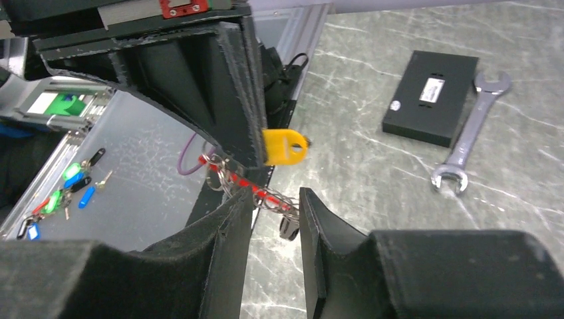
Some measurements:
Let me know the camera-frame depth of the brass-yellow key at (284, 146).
The depth is 16.8 centimetres.
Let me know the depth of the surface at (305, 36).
The depth is 62.6 centimetres.
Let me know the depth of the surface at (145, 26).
The depth is 12.0 centimetres.
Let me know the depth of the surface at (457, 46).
The depth is 49.9 centimetres.
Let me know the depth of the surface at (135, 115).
The depth is 66.9 centimetres.
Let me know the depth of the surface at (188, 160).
The depth is 54.9 centimetres.
